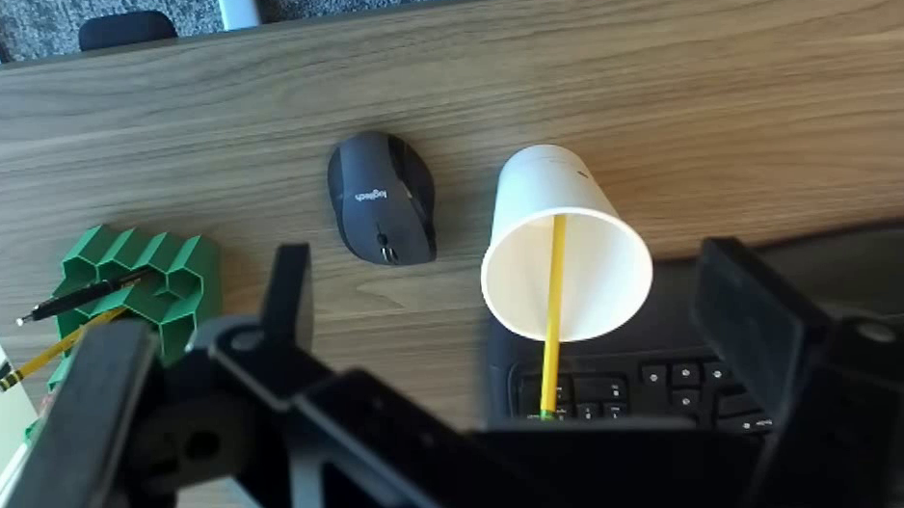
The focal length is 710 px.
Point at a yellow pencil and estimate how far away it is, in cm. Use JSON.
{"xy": [13, 380], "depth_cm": 44.9}
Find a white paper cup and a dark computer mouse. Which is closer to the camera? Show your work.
White paper cup: at (548, 187), depth ≈ 40.3 cm
Dark computer mouse: at (382, 190), depth ≈ 45.2 cm
Comparison: 40.3 < 45.2
Closer to the camera: white paper cup
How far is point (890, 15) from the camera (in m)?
0.408
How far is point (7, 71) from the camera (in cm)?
48.9
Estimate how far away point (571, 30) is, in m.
0.432
